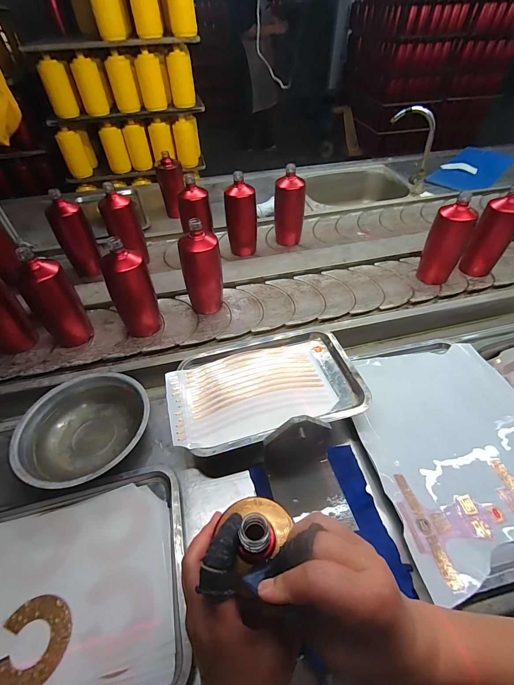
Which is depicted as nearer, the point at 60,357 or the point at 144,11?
the point at 60,357

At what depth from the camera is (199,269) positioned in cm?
63.3

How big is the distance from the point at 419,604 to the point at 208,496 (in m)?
0.294

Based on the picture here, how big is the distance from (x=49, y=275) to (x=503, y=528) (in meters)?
0.816

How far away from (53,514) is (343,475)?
423 millimetres

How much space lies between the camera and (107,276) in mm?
576

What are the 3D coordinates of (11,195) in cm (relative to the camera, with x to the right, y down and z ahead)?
(-110.9, -66.7, 140.5)

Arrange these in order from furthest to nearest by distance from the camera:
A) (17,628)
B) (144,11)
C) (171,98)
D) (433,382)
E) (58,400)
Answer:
(171,98) → (144,11) → (433,382) → (58,400) → (17,628)

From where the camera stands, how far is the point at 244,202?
800mm

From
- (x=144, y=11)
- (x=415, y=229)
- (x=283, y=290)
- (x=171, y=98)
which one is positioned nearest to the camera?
(x=283, y=290)

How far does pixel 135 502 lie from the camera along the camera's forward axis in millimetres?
453

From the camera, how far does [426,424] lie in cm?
54.7

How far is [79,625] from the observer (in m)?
0.364

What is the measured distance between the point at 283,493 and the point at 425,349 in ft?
1.369

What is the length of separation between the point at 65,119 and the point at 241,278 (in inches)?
44.01

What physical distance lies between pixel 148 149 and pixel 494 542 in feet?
5.414

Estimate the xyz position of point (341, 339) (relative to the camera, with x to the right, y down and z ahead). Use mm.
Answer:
(190, -7, 697)

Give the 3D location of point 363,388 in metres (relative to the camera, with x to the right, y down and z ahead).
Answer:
(0.176, 0.076, 0.514)

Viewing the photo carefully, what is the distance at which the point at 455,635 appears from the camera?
22.6cm

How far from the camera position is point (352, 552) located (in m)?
0.216

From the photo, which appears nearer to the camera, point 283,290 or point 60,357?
point 60,357

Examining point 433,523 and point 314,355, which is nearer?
point 433,523

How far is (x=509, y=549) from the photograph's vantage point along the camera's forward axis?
400 millimetres
